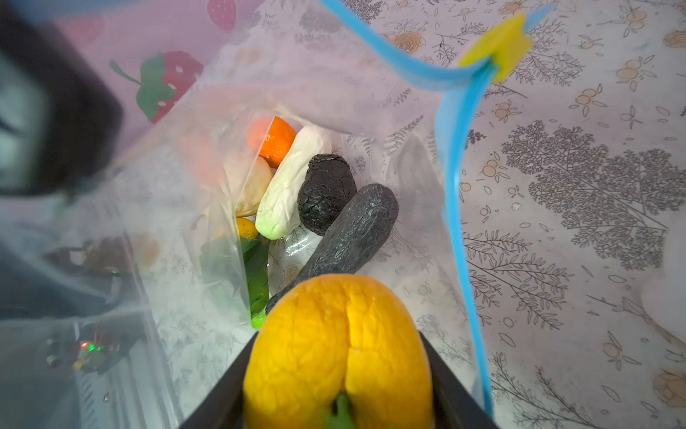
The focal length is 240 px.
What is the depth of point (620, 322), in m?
0.158
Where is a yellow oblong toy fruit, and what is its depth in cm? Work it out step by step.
Pixel: (339, 340)
Endpoints: (252, 351), (425, 351)
Apparent span = 425 − 252 = 173 px
Actual span ≈ 5.0 cm
Distance from the camera = focal length × actual span / apparent span = 240 × 5.0 / 173 = 6.9 cm
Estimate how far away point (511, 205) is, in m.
0.205
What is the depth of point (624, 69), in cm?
20.8
